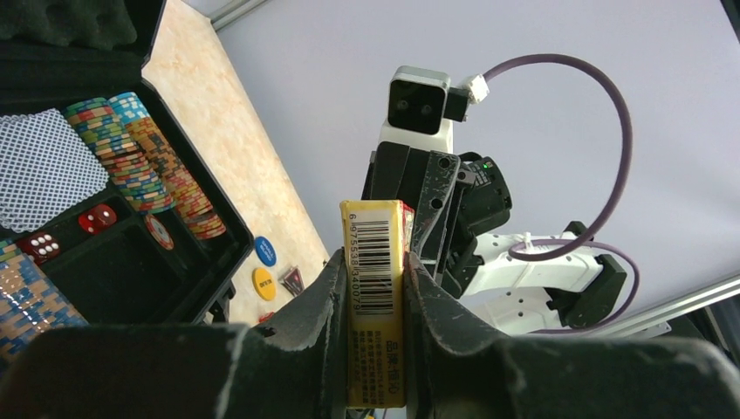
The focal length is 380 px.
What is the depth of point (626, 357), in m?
0.032
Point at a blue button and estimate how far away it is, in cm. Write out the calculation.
Position in the image: (265, 252)
Edges: (259, 236), (271, 265)
Span in the image = sqrt((271 - 259)^2 + (265 - 236)^2) = 31 px
Actual span: about 4.7 cm
Distance from the camera = focal length * actual span / span in the image = 380 * 4.7 / 31 = 57.6 cm
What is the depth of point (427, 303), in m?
0.091
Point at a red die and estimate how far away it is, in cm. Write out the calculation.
Position in the image: (39, 246)
Edges: (33, 235), (45, 260)
Span in the image = sqrt((45 - 33)^2 + (260 - 235)^2) = 28 px
Actual span: about 1.8 cm
Distance from the camera = focal length * actual span / span in the image = 380 * 1.8 / 28 = 24.4 cm
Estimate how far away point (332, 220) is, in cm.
89.3
